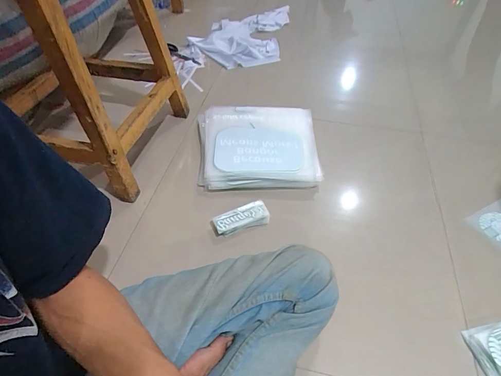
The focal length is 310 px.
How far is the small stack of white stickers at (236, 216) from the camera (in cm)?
60.0
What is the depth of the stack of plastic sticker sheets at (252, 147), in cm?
74.2
